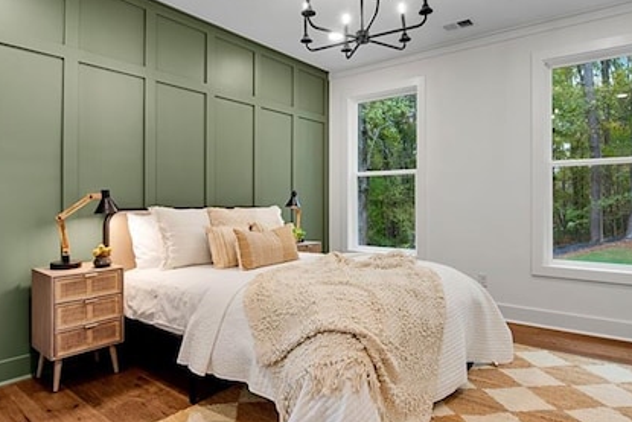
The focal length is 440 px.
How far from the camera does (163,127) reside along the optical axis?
3.61 meters

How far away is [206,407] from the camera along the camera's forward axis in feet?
7.99

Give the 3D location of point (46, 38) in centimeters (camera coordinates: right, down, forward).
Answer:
(-178, -114, 288)

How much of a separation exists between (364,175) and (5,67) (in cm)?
356

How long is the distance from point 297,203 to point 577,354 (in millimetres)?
2869

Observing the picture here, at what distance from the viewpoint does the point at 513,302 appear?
4.03 meters

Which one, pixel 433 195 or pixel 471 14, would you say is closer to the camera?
pixel 471 14

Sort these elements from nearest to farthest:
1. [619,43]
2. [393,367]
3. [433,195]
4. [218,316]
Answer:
[393,367] < [218,316] < [619,43] < [433,195]

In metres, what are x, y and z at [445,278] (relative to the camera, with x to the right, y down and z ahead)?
(0.79, 0.40, 2.68)

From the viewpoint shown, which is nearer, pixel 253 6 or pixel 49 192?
pixel 49 192

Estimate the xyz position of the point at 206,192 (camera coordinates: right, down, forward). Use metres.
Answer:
(-0.99, -0.17, 3.97)

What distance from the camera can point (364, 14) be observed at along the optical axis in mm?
3668

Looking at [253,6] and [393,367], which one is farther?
[253,6]

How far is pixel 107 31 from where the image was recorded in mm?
3209

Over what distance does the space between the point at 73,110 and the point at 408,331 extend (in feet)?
8.59

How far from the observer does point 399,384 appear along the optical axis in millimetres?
1991

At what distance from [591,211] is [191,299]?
133 inches

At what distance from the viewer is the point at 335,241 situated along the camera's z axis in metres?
5.31

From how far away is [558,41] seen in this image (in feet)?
12.3

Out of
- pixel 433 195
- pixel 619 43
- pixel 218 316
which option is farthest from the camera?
pixel 433 195

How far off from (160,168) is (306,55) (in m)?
2.12

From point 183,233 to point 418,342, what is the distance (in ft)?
6.02

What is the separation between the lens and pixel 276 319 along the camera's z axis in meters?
2.11
